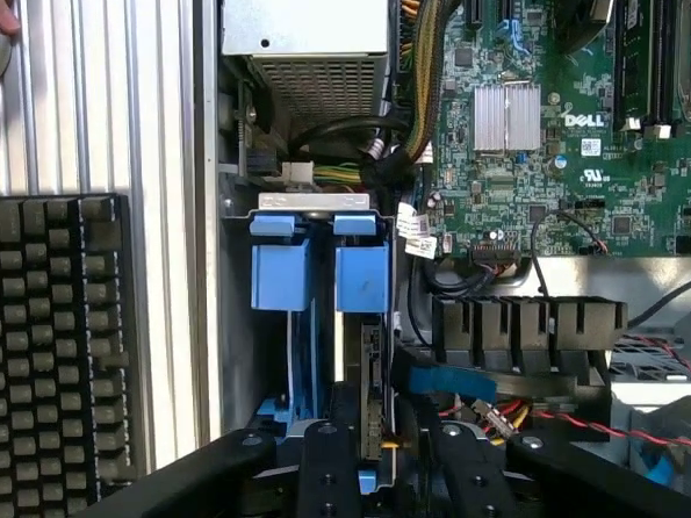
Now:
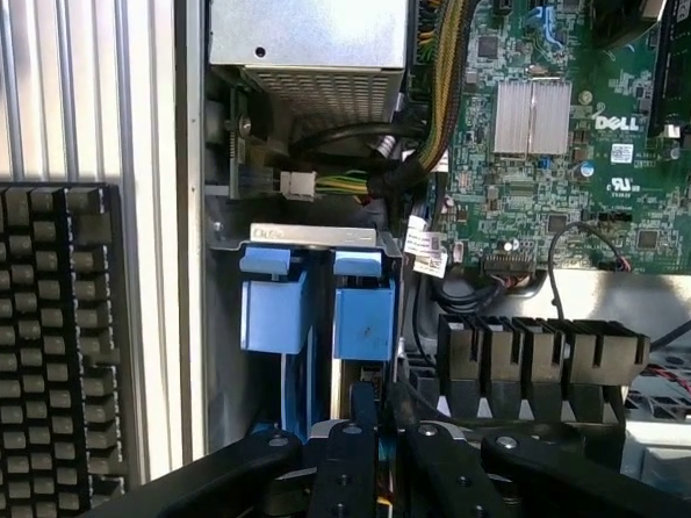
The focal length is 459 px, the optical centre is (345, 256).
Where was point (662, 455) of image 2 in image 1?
[647, 411]
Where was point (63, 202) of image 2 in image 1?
[76, 211]
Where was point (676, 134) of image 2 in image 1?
[637, 125]
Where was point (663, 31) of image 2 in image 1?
[617, 38]
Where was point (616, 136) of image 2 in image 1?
[584, 132]
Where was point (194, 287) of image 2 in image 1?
[210, 247]
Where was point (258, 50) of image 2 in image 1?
[263, 41]
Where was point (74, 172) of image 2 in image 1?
[86, 185]
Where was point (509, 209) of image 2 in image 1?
[492, 202]
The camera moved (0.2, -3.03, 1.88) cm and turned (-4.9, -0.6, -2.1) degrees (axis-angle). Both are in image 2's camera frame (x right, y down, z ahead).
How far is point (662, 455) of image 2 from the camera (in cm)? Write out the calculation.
Match in image 1: (647, 411)
Lens distortion: small
With the camera's turn undone = (647, 411) rotated by (4.9, 0.6, 2.1) degrees = (641, 380)
Parallax in y = 380 − 455 = -75 px
Pixels from centre = 380 − 256 = 124 px
Depth = (focal length × move down − pixels from centre × move ahead) ÷ parallax = (459 × (-3.03) − 124 × 1.88) ÷ (-75) = (-1390.77 − 233.12) ÷ (-75) = -1623.89 ÷ (-75) = 21.7 cm
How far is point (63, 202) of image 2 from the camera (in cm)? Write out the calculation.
Match in image 1: (76, 211)
Lens distortion: small
With the camera's turn undone = (76, 211) rotated by (4.9, 0.6, 2.1) degrees = (82, 161)
Parallax in y = 161 − 202 = -41 px
Pixels from centre = 161 − 256 = -95 px
Depth = (focal length × move down − pixels from centre × move ahead) ÷ parallax = (459 × (-3.03) − (-95) × 1.88) ÷ (-41) = (-1390.77 − (-178.6)) ÷ (-41) = -1212.17 ÷ (-41) = 29.6 cm
